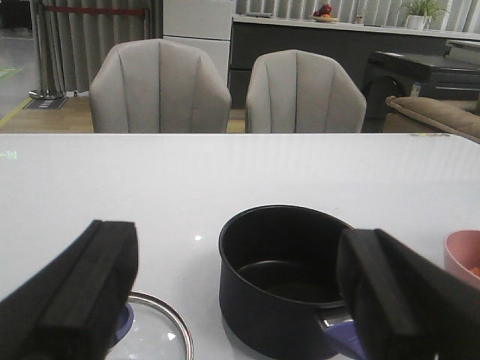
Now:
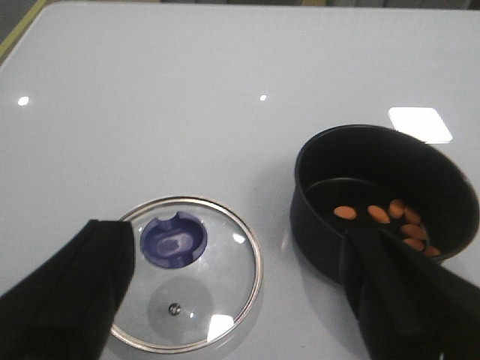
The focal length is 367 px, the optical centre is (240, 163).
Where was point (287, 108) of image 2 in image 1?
[214, 209]
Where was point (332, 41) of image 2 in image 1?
[251, 158]
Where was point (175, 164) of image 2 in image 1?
hidden
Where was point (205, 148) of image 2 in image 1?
hidden
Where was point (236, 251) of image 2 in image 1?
[165, 340]
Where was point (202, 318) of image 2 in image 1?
out of view
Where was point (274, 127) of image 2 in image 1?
[202, 224]
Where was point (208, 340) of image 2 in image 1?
out of view
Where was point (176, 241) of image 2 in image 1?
hidden
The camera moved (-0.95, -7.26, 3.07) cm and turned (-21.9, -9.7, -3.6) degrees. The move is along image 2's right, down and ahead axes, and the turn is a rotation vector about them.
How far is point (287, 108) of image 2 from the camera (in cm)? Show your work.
Same point in image 1: (214, 209)
Lens distortion: small
Without the rotation = (214, 209) rotated by (21.9, 9.7, 3.6) degrees = (279, 66)
Parallax in y = 66 − 108 = -42 px
Pixels from centre = 66 − 163 = -97 px
Depth = (focal length × move down − pixels from centre × move ahead) / parallax = (367 × (-7.26) − (-97) × 3.07) / (-42) = (-2664.42 − (-297.79)) / (-42) = -2366.63 / (-42) = 56.3 cm
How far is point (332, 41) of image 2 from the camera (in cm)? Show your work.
Same point in image 1: (251, 158)
Lens distortion: small
Without the rotation = (251, 158) rotated by (21.9, 9.7, 3.6) degrees = (324, 11)
Parallax in y = 11 − 41 = -30 px
Pixels from centre = 11 − 163 = -152 px
Depth = (focal length × move down − pixels from centre × move ahead) / parallax = (367 × (-7.26) − (-152) × 3.07) / (-30) = (-2664.42 − (-466.64)) / (-30) = -2197.78 / (-30) = 73.3 cm
